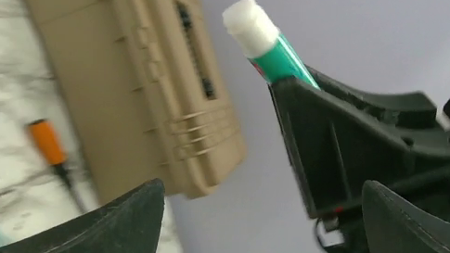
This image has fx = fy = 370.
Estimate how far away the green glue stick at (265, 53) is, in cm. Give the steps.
Real span: about 1.9 cm
Endpoints: (252, 64), (285, 39)
Span in the image = sqrt((285 - 252)^2 + (64 - 39)^2) = 41 px
Depth = focal length * real span / span in the image = 370 * 1.9 / 41 = 17.1 cm
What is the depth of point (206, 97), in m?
0.597
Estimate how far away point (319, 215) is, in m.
0.208
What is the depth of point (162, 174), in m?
0.554
